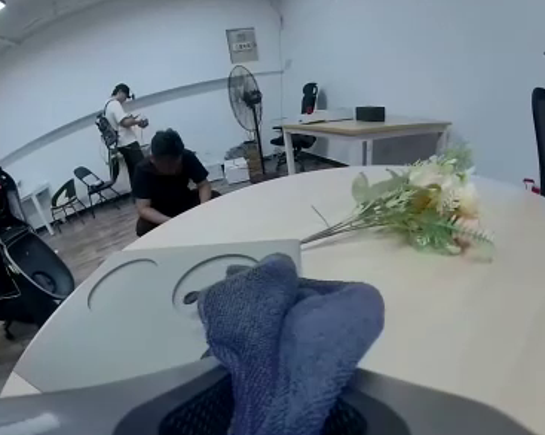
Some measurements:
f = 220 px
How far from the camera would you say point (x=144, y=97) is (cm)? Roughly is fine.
308 centimeters
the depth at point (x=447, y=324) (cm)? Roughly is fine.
16 centimeters
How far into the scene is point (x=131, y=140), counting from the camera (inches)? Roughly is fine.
102 inches
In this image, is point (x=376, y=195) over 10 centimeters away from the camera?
Yes
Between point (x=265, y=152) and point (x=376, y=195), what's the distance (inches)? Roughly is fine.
160 inches
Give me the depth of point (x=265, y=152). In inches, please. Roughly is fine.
163 inches
